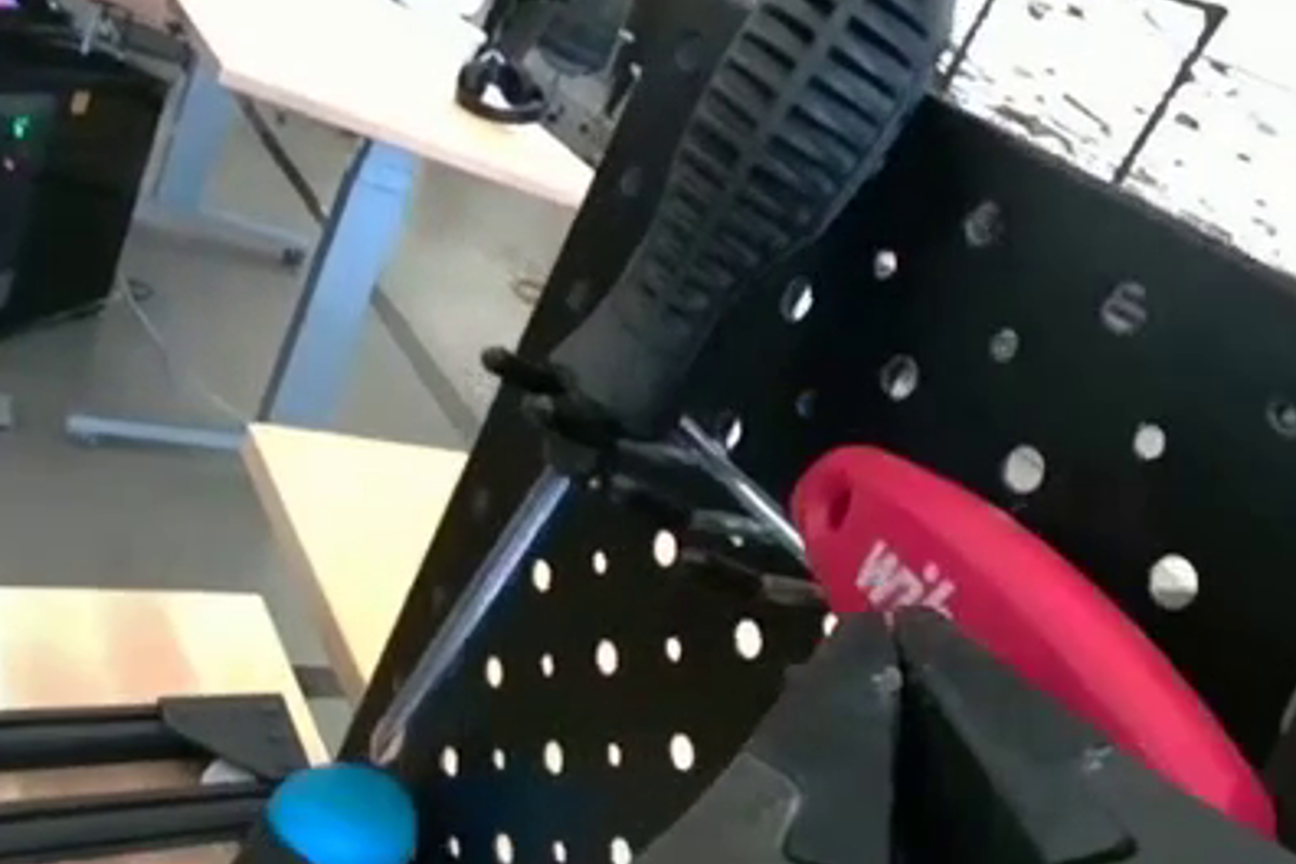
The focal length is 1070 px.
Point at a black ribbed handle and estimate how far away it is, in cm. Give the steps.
Pixel: (819, 83)
Edge pixels: (687, 124), (833, 217)
Apparent size = √((833 − 687)² + (217 − 124)²) = 173 px
Physical size ≈ 2.5 cm
Distance = focal length × physical size ÷ apparent size = 1070 × 2.5 ÷ 173 = 15.5 cm
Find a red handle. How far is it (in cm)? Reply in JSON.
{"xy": [914, 544], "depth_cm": 12.4}
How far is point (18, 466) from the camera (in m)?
1.788
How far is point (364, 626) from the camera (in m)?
0.682
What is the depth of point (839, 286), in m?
0.172
